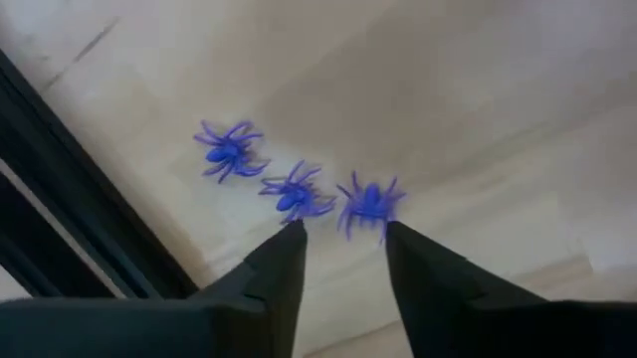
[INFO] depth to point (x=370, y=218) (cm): 14
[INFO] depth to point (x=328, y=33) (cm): 12
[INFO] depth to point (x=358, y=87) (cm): 12
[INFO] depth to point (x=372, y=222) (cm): 14
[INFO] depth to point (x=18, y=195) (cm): 16
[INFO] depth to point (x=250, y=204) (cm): 15
